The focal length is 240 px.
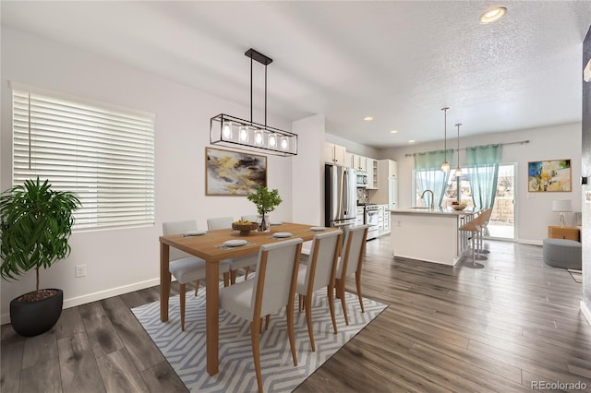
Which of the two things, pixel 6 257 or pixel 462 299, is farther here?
pixel 462 299

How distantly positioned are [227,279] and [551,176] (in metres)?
7.10

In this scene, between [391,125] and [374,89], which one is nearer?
[374,89]

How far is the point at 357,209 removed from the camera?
19.5 feet

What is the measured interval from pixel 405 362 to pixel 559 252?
158 inches

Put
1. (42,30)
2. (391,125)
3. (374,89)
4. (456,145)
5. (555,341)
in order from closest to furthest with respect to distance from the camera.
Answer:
(555,341) < (42,30) < (374,89) < (391,125) < (456,145)

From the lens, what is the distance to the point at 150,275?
10.2ft

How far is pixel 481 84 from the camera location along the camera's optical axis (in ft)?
10.7

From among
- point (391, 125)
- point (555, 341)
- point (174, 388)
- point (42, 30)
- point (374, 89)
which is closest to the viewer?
point (174, 388)

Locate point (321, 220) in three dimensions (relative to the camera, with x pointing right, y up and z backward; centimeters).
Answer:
(51, -47, -468)

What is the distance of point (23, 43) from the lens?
2285mm

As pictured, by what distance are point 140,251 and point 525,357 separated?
12.6ft

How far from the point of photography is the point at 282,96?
146 inches

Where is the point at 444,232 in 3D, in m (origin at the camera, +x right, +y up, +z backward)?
(2.46, -0.59, -3.99)

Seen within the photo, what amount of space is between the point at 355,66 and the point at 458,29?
101 cm

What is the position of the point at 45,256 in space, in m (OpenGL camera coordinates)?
(-2.14, -0.51, -2.07)

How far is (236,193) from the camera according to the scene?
401 centimetres

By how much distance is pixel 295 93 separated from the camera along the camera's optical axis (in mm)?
3602

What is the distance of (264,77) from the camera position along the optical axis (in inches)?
122

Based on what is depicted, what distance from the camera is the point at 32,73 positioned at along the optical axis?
2.34 meters

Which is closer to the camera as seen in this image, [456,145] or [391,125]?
[391,125]

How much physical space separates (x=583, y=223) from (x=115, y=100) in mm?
5165

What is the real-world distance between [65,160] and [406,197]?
25.2ft
